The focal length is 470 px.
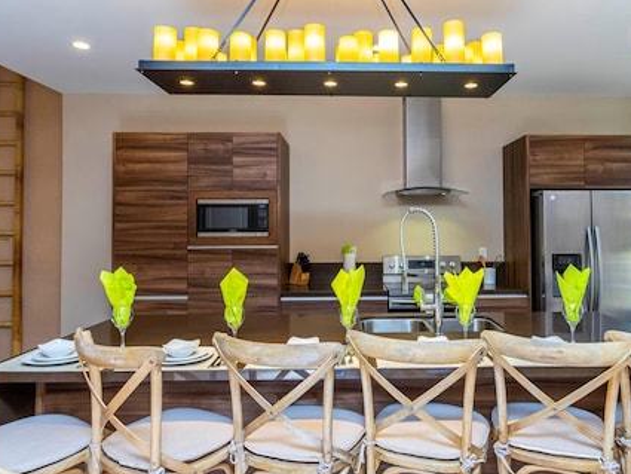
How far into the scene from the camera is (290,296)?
12.8ft

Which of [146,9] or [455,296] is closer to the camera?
[455,296]

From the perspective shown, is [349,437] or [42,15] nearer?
[349,437]

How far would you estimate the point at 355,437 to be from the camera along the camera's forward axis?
1.60 m

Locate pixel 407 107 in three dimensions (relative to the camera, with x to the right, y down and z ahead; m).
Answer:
(0.86, -1.19, 4.39)

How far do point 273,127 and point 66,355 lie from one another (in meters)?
3.20

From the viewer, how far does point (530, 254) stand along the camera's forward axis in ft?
13.1

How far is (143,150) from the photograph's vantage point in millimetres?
4026

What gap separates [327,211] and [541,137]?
2.00 m

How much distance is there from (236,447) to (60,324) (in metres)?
3.77

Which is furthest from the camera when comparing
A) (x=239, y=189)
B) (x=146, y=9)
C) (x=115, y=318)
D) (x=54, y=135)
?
(x=54, y=135)

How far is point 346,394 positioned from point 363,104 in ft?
10.9

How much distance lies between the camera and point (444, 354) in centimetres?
141

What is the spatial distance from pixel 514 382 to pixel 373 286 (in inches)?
105

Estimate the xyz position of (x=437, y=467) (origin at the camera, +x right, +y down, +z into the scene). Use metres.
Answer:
(0.39, 0.74, 1.47)

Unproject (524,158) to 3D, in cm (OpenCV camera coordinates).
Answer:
(181, -68, 402)

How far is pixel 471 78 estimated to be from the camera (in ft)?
7.40

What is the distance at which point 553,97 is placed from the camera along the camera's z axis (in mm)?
4531

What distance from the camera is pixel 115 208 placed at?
13.1ft

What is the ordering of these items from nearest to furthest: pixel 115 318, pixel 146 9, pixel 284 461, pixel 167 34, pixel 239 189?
pixel 284 461 → pixel 115 318 → pixel 167 34 → pixel 146 9 → pixel 239 189

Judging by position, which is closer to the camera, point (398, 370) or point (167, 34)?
point (398, 370)

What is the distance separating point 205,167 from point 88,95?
156cm

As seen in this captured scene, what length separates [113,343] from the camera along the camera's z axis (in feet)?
6.81
